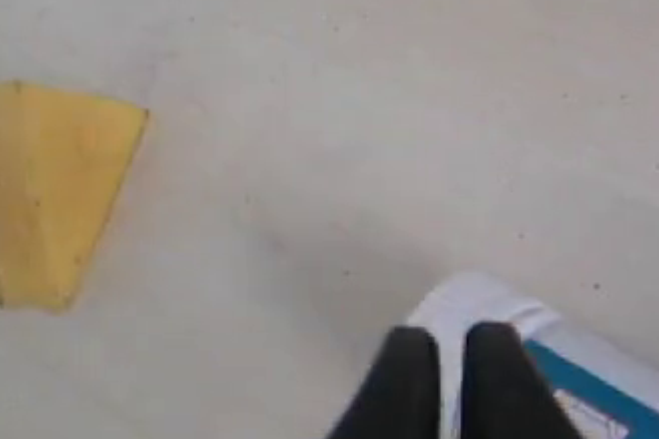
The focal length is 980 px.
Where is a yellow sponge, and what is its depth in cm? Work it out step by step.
Position in the image: (45, 153)
Endpoints: (11, 305), (52, 88)
Apparent span = √((52 − 11)² + (305 − 88)²) = 221 px
Real span ≈ 6.5 cm
Depth = focal length × real span ÷ apparent span = 980 × 6.5 ÷ 221 = 28.8 cm
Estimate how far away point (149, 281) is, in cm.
28.0
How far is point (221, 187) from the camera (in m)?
0.286
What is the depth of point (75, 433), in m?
0.266
